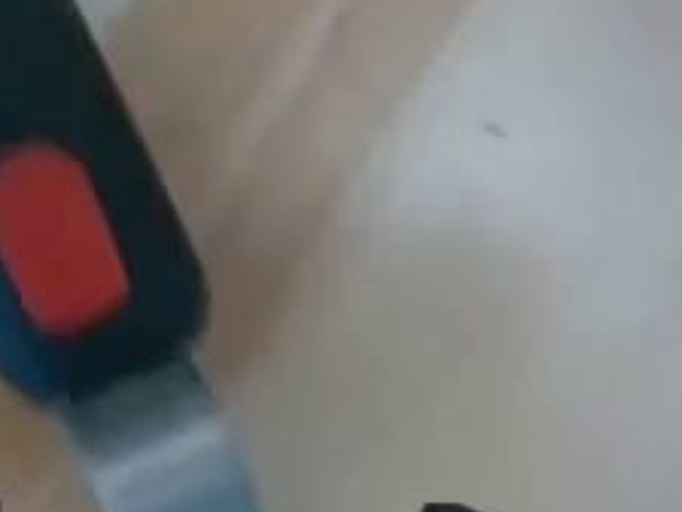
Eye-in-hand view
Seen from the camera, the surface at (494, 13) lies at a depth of 5.5 in.
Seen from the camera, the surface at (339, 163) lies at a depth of 5.4 in.
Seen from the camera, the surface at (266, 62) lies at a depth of 5.2 in.
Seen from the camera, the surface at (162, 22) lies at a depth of 5.1 in.
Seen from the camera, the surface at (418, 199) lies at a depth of 5.5 in.
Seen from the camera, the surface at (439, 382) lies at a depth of 5.7 in.
